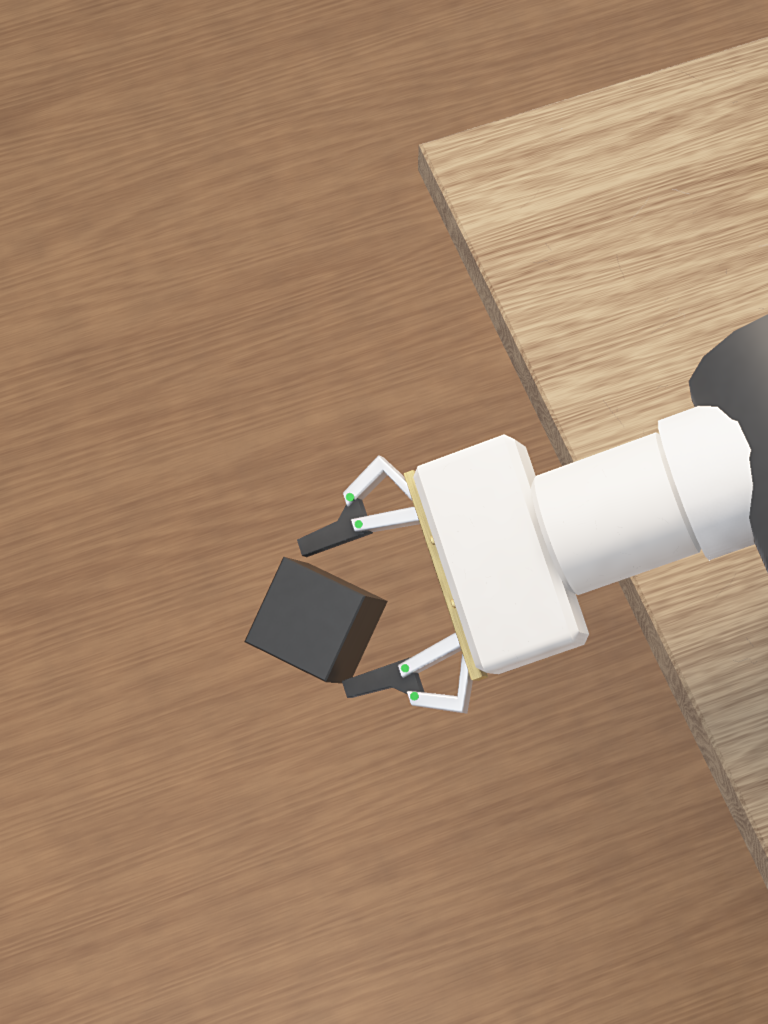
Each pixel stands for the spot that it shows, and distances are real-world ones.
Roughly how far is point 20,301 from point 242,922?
72.8 cm

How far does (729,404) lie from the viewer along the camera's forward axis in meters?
1.069

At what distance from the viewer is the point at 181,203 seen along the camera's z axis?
2399mm

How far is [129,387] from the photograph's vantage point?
7.507 ft

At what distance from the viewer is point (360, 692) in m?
1.127

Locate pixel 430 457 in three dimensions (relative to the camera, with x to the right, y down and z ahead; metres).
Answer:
(0.048, -0.056, 2.250)

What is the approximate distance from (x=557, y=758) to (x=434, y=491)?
3.361 ft

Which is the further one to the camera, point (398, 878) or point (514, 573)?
point (398, 878)

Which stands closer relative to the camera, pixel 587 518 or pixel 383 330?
pixel 587 518

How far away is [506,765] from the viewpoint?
209.2cm

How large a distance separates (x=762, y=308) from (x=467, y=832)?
0.855m

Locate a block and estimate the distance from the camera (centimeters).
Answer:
[315,621], 111.6 centimeters

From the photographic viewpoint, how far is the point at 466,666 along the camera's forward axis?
43.79 inches

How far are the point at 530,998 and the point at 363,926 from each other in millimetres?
166

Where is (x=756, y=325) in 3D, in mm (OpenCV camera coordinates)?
(181, -91, 1068)

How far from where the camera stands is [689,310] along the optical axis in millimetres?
1333

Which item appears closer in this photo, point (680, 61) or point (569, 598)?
point (569, 598)

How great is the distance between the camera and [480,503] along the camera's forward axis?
110.4 centimetres
